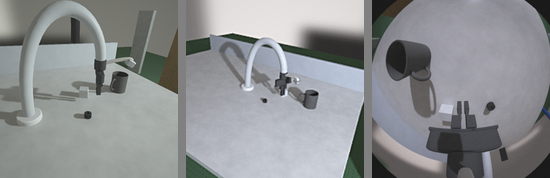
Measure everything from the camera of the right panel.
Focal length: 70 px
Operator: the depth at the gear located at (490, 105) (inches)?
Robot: Approximately 8.3 in.
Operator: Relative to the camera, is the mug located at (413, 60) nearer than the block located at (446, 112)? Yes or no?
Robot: yes
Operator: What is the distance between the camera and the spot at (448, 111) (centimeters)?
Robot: 20.5 cm from the camera.
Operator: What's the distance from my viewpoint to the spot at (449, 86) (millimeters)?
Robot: Estimated at 203 mm.
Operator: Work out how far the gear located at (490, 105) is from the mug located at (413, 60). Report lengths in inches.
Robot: The distance is about 9.6 in.
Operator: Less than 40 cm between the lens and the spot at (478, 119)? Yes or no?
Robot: yes
